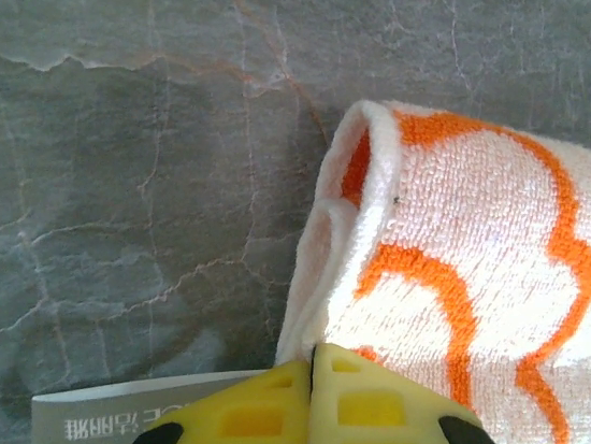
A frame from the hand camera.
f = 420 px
Question: is point (246, 421) behind point (323, 255) depth-wise
A. No
B. Yes
Answer: A

Question: Please report the distance between the lens and point (570, 442).
A. 117 millimetres
B. 250 millimetres
Answer: A

Question: I'd like the distance from the camera to point (577, 313).
A. 229 millimetres
B. 473 millimetres
C. 111 millimetres
D. 54 millimetres
Answer: C

Question: Please determine how far apart point (262, 358) and point (216, 44) are.
A. 192 millimetres
B. 74 millimetres
C. 119 millimetres
Answer: B

